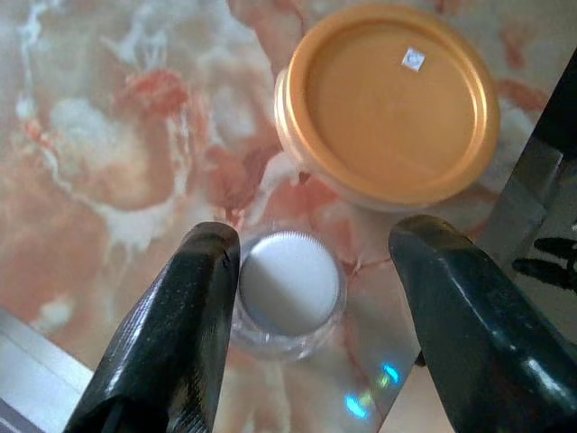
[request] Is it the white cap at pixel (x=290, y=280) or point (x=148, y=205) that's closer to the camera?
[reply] The white cap at pixel (x=290, y=280).
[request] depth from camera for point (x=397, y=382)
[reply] Approximately 22.2 cm.
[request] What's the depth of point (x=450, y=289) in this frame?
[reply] Approximately 6.7 cm.
